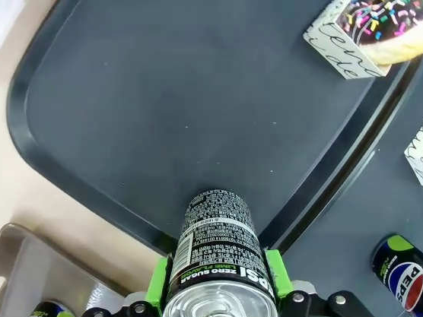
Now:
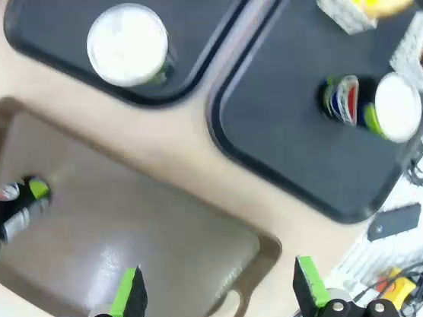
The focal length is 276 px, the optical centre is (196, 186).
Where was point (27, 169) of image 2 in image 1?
[44, 294]
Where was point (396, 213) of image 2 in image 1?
hidden
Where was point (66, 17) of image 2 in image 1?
[97, 130]
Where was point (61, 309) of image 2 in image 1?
out of view
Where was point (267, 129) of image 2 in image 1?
[318, 286]
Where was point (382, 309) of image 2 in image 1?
on the gripper
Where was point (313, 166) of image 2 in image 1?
hidden
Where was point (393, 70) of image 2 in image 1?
out of view
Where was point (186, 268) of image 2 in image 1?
out of view
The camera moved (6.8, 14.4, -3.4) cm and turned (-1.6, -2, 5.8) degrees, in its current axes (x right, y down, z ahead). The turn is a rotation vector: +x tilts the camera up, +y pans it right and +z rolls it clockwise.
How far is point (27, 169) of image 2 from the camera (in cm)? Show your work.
Same point in image 1: (44, 294)
Lens distortion: too large to triangulate
Depth ~ 29.6 cm
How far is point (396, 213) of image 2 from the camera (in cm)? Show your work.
Same point in image 1: hidden, so can't triangulate
Depth ~ 48.4 cm
